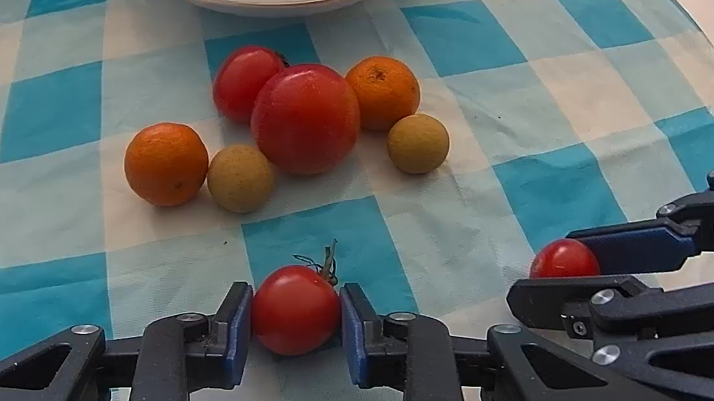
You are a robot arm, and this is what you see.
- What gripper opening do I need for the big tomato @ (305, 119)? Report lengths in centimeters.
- 4.2 cm
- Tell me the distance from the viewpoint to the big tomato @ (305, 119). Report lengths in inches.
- 6.9 in
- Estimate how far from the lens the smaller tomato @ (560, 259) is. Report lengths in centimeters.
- 14.8 cm
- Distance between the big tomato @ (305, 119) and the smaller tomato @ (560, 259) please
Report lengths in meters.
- 0.105 m
